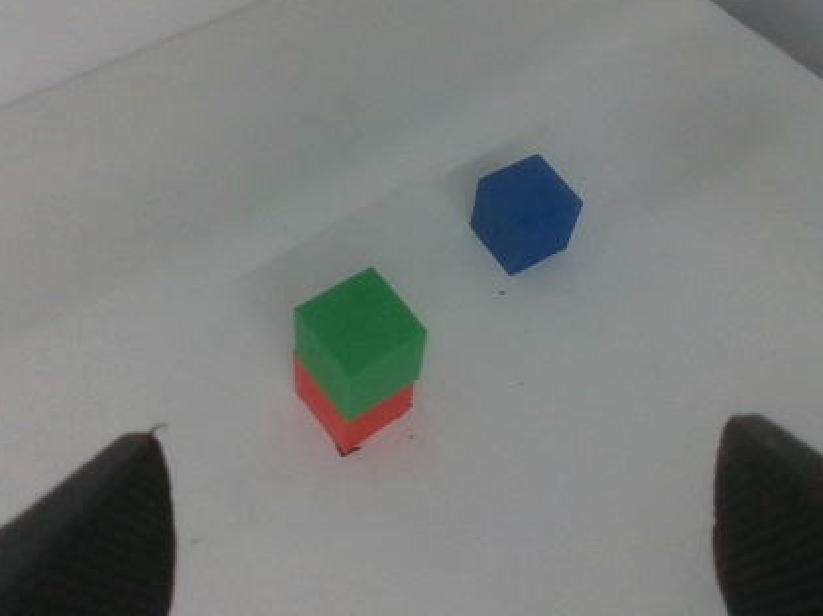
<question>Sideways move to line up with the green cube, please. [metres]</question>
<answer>0.031 m left</answer>
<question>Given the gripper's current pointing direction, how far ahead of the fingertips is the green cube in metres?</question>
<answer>About 0.309 m</answer>
